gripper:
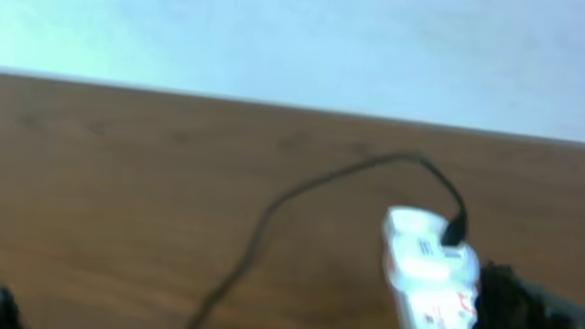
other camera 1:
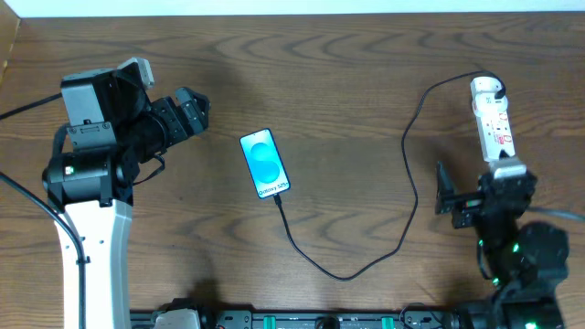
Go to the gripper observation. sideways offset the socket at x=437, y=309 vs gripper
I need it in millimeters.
Right 163mm
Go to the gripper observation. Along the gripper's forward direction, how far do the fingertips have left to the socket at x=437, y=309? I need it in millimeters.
216mm
